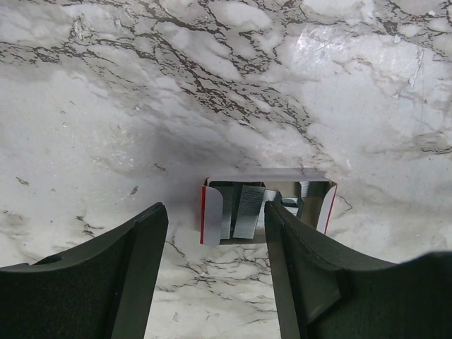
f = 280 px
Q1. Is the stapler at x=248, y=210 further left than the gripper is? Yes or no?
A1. no

